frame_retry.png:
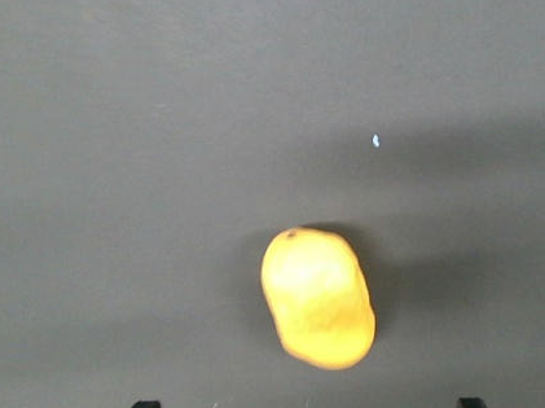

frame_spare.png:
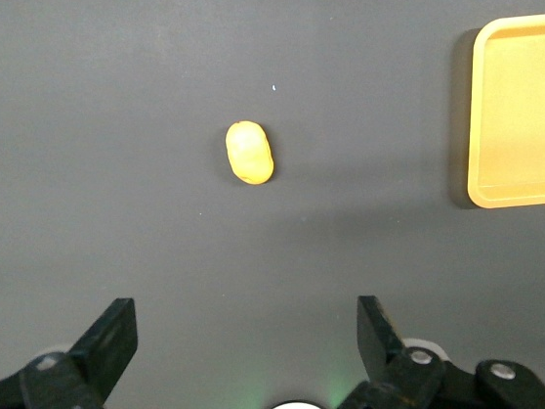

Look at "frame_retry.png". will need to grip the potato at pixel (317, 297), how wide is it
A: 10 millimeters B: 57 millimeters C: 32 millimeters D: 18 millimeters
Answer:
B: 57 millimeters
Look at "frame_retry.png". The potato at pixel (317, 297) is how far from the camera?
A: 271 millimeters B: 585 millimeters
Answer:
A: 271 millimeters
